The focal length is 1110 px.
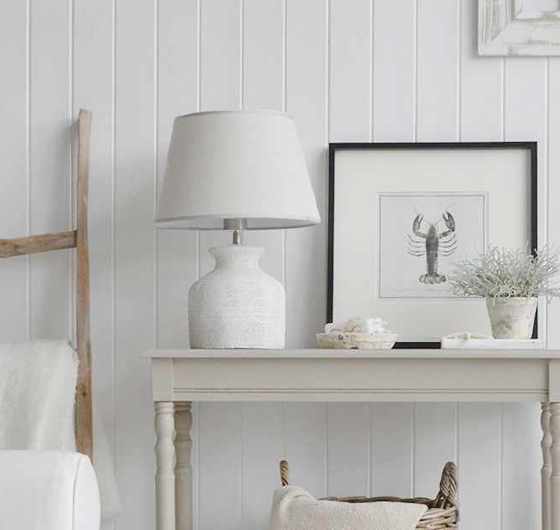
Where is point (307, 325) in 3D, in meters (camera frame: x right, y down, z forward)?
(0.06, 0.14, 2.58)

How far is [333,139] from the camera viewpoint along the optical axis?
260 cm

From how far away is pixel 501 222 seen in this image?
254cm

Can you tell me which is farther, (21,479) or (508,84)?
(508,84)

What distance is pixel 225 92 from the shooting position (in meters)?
2.63

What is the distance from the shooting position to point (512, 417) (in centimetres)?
251

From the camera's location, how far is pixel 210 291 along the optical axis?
2.33m

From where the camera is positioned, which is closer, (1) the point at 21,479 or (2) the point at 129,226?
(1) the point at 21,479

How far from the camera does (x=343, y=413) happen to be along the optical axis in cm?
255

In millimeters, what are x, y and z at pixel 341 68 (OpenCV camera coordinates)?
(143, -453, 2607)

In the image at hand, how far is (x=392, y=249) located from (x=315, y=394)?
0.50m

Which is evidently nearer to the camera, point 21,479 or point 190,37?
point 21,479

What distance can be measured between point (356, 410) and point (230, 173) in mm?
645

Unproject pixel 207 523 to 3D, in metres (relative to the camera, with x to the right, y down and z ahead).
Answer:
(-0.17, 0.60, 2.55)

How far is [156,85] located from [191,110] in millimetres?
102

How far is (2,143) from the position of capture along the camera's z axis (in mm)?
2678

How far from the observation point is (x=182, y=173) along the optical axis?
7.66 feet

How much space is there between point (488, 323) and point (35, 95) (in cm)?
119

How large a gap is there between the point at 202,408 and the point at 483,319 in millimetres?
686

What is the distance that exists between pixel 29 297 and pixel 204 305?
1.75 feet

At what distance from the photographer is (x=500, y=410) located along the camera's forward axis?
251 cm
